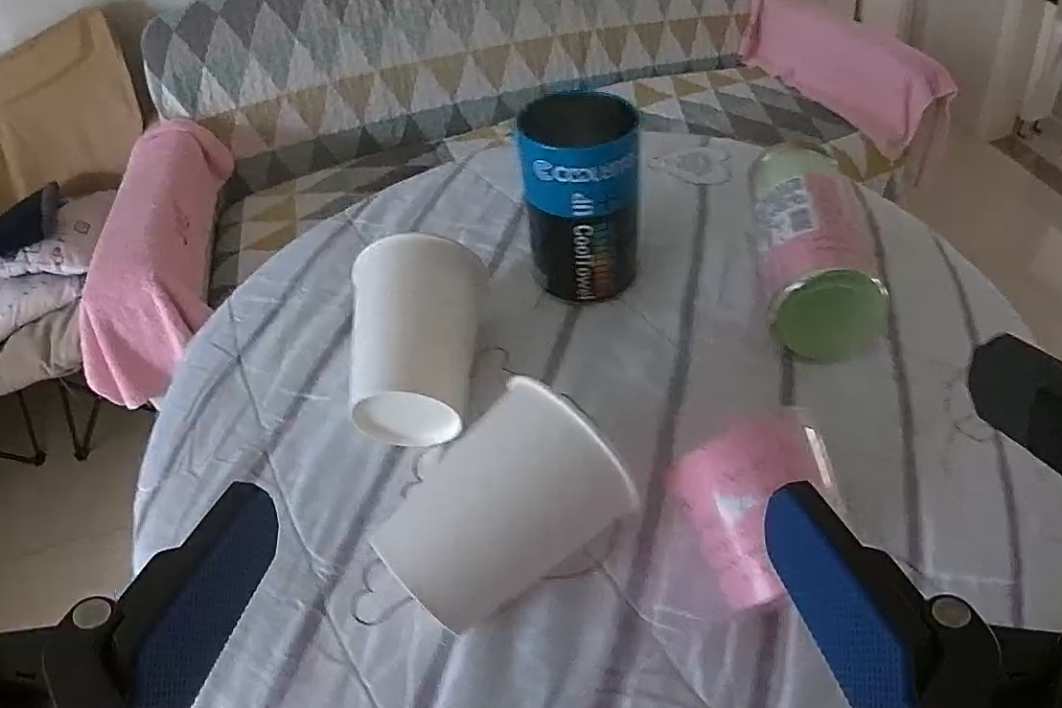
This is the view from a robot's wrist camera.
Query: If a text caption were centered exactly between the pink cup at column 724, row 483 and the white paper cup at column 532, row 479, on which side of the caption would the pink cup at column 724, row 483 be: right or left?
Result: right
Query: Which direction, left or right as seen in the image, should the pink cup at column 724, row 483 be nudged to get it farther from the white paper cup at column 532, row 479?
Result: right
